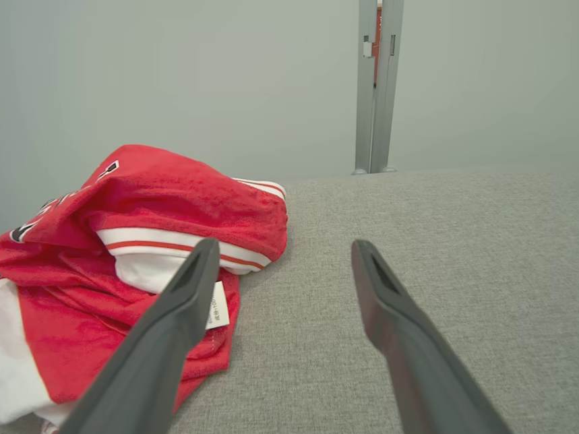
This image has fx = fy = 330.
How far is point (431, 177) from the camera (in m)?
0.404
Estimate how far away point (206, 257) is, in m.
0.094
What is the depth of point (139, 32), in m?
0.607
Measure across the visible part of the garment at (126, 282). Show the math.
True size ≈ 18.0 cm
Edge pixels: (28, 413), (213, 169)
Apparent size = √((213 - 28)² + (413 - 169)²) = 306 px
